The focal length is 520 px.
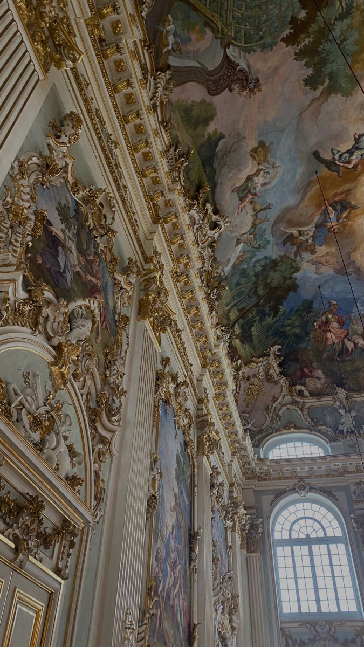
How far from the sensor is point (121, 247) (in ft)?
25.5

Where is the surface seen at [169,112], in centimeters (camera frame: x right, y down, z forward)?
(-23, -383, 948)

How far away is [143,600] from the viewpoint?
21.0ft

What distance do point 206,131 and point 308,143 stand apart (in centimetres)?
310

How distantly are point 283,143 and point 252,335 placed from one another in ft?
22.3

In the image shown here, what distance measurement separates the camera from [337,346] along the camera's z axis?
58.4ft

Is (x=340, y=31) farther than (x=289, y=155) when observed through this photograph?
No

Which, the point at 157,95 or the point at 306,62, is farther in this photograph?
the point at 306,62

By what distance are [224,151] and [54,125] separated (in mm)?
6518

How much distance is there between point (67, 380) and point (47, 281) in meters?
0.98

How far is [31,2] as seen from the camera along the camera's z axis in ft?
16.6

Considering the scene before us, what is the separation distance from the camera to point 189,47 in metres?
9.36

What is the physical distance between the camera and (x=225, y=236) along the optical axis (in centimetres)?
1291

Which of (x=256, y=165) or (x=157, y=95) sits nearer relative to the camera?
(x=157, y=95)

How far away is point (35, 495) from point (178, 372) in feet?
21.7

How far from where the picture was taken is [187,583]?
9.26m

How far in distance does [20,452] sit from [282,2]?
32.8ft

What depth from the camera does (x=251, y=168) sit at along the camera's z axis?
12227 mm

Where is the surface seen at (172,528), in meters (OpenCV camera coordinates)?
(-0.16, 3.34, 8.48)

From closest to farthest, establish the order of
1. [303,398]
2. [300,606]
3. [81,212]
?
[81,212], [300,606], [303,398]

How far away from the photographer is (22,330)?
14.3ft

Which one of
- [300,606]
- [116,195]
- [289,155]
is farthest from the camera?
[300,606]

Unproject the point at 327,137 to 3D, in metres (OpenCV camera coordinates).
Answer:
(3.48, -4.45, 12.46)
